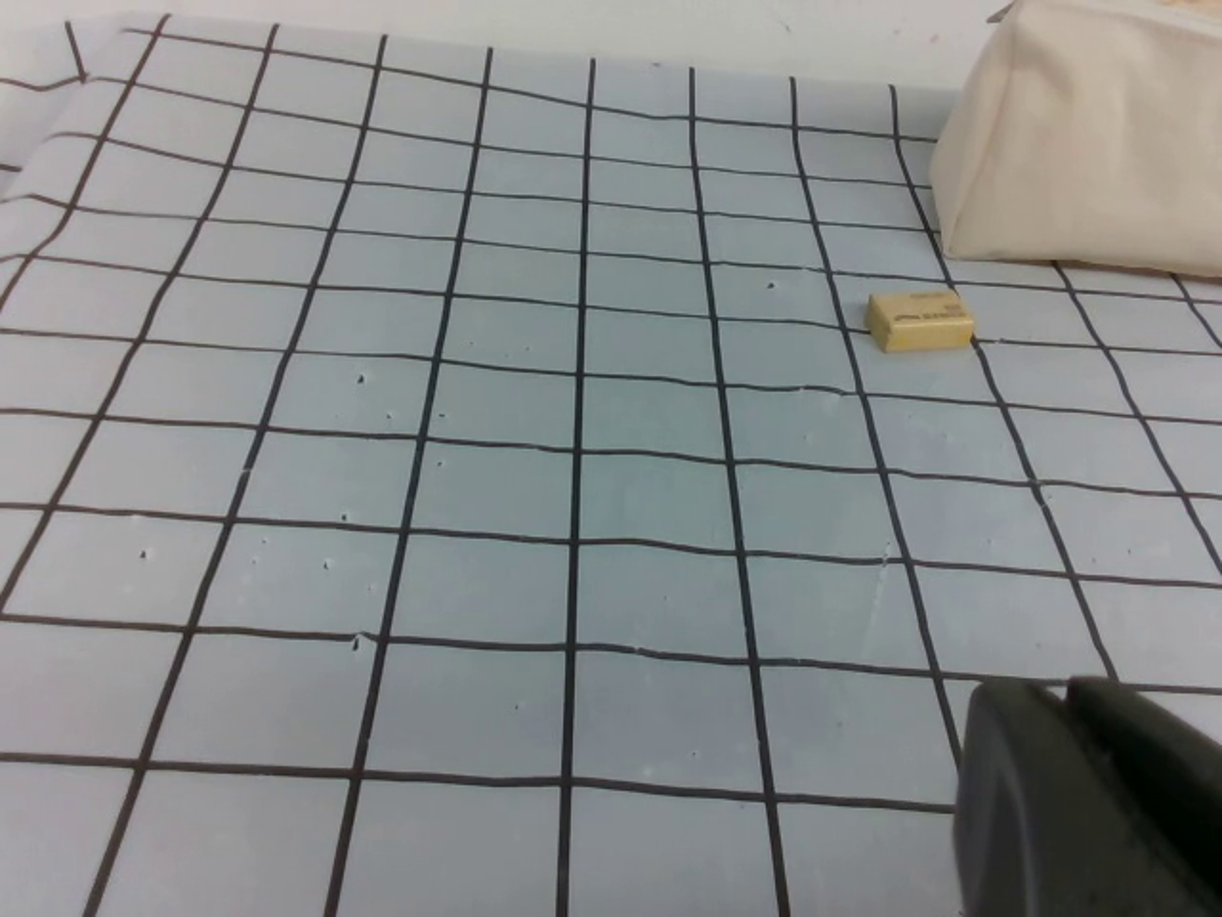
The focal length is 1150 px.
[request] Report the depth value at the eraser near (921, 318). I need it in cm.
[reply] Around 41.2 cm.
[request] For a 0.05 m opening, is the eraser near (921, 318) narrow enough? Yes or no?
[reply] Yes.
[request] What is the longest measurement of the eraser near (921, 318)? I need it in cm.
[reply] Around 3.7 cm.
